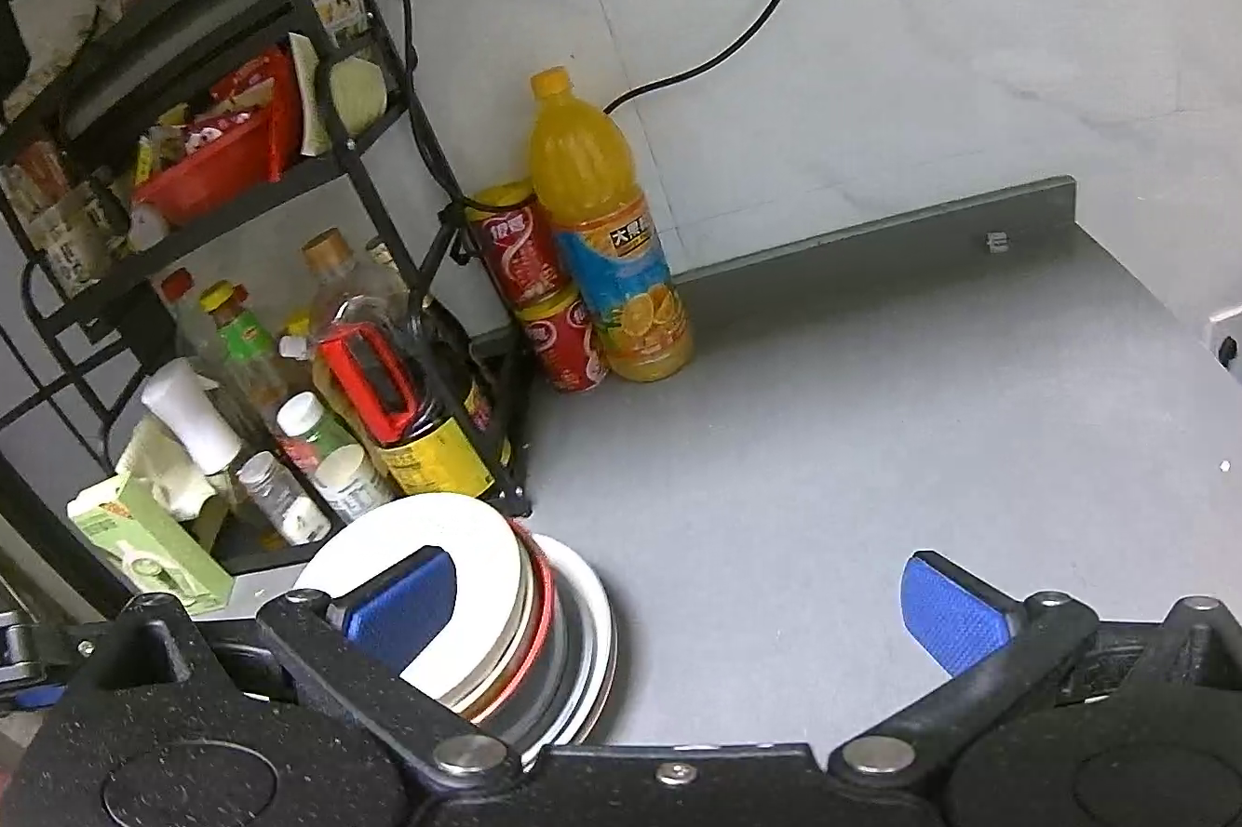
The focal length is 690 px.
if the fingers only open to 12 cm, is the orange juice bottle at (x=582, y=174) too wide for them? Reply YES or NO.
NO
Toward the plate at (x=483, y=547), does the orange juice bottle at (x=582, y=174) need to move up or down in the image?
down
